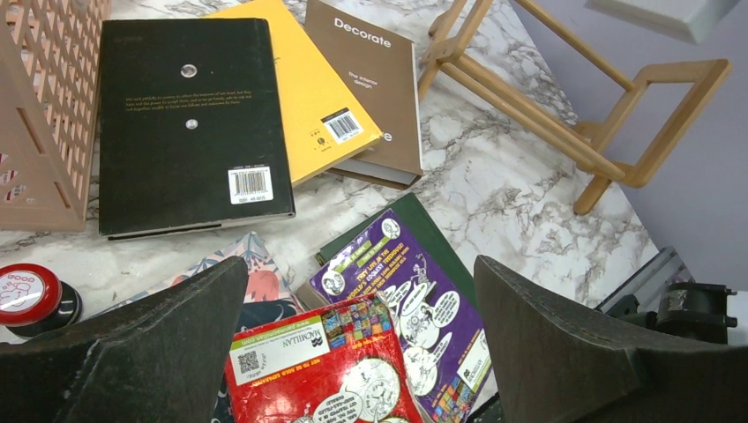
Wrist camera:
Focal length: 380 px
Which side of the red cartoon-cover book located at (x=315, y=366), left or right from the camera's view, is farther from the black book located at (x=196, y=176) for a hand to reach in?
Right.
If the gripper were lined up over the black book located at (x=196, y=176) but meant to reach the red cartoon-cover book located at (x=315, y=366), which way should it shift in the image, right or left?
Right.
